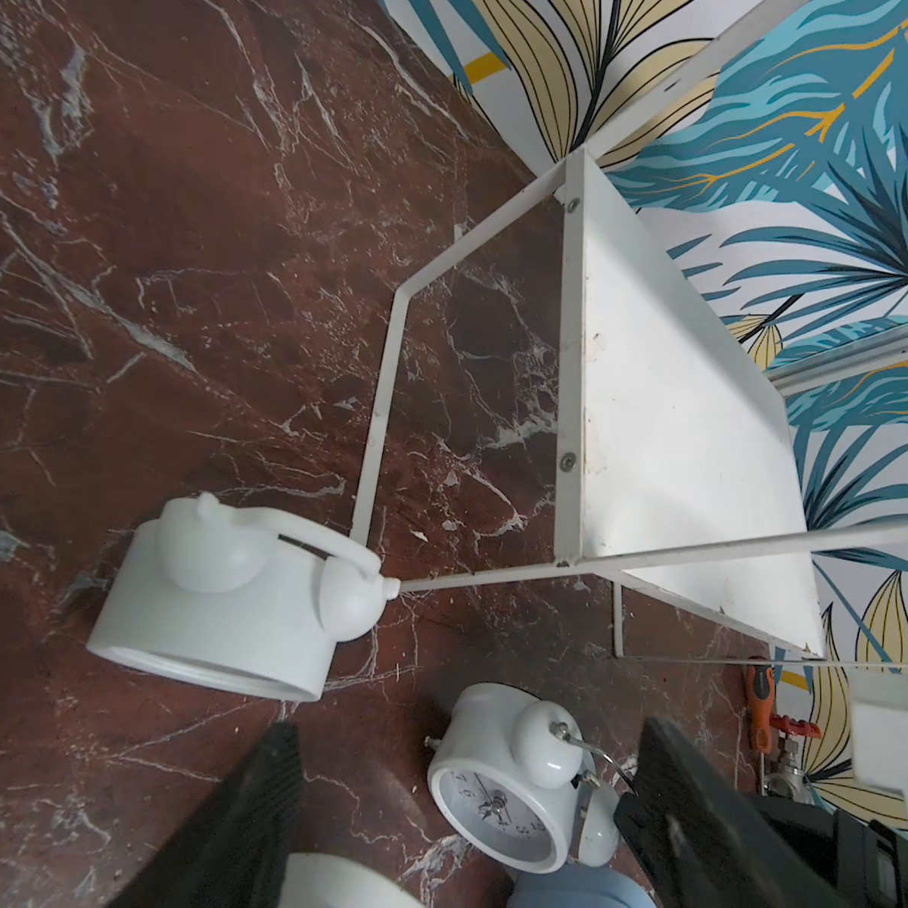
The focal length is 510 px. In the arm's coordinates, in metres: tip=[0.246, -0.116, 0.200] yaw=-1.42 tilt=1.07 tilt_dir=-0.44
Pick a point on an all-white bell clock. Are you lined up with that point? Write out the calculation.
All-white bell clock: at (216, 620)
Spot straight below the gripper: (153, 688)
Offset right in the picture ≈ -0.010 m, after correcting for the viewing angle (in raw pixels, the point is right of the landing spot)
Offset up in the picture ≈ 0.023 m
Picture right, in the arm's axes = (cos(yaw), sin(yaw)) = (cos(-1.42), sin(-1.42)) = (0.150, -0.989)
Picture up, in the arm's axes = (-sin(yaw), cos(yaw)) = (0.989, 0.150)
Move = offset right × picture right + offset up × picture up = -0.010 × (0.150, -0.989) + 0.023 × (0.989, 0.150) = (0.021, 0.013) m
New position = tip + move = (0.246, -0.116) + (0.021, 0.013) = (0.267, -0.103) m
Length of the move = √(0.021² + 0.013²) = 0.025 m
Lined up (within 0.02 m)? 0.025 ≥ 0.02, so no
